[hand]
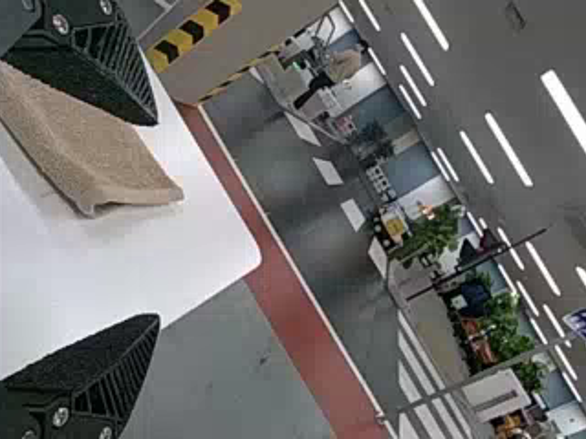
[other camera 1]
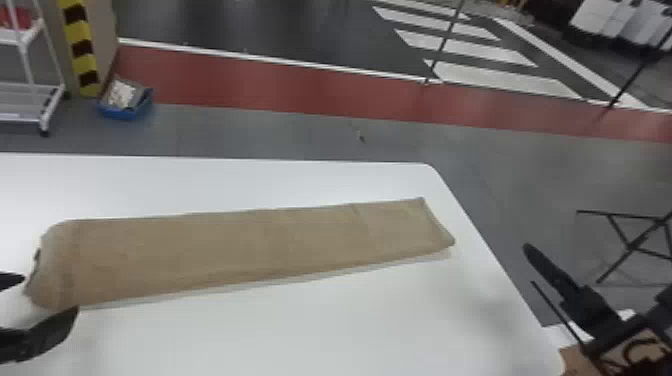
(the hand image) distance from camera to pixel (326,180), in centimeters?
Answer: 705 centimeters.
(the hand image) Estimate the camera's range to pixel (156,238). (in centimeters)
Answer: 41 centimeters.
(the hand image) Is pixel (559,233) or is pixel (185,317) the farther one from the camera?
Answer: Pixel (559,233).
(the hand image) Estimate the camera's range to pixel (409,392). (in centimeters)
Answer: 426 centimeters.
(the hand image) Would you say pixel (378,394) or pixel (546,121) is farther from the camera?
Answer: Pixel (546,121).
